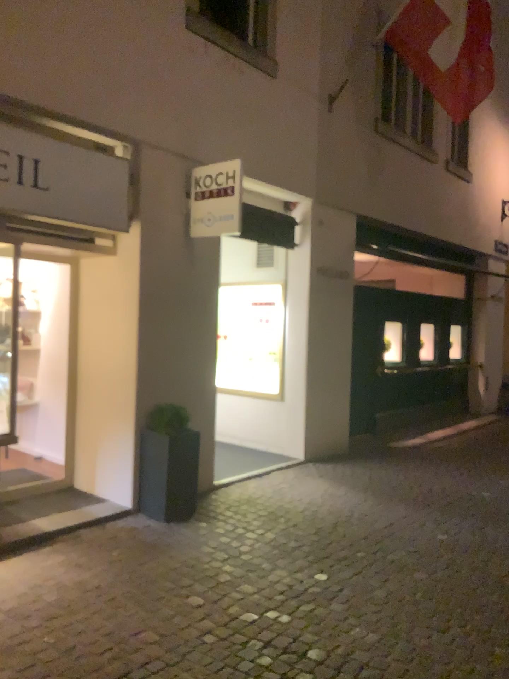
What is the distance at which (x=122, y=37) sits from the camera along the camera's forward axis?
14.8 feet

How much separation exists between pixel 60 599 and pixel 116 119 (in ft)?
11.4

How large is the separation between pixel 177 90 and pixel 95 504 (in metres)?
3.58

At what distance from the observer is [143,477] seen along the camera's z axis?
4785 millimetres

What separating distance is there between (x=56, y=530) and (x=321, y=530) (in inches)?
78.9

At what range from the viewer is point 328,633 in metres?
3.01

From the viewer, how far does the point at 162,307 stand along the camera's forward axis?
493 cm

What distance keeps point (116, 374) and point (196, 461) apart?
1025 mm

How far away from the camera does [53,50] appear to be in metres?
4.06

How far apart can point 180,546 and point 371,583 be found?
4.53 ft

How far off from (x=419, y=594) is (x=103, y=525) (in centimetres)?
238

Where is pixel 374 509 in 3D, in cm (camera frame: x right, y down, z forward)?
(104, 153, 496)

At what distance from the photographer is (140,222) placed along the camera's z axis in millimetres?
4797

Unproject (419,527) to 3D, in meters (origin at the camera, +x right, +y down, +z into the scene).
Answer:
(1.32, 1.57, 4.58)

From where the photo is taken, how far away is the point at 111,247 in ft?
15.9

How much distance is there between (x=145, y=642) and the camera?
9.60ft

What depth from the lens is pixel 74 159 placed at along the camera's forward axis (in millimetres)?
4293

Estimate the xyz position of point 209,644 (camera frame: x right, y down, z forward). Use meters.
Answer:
(-0.22, 1.59, 2.90)
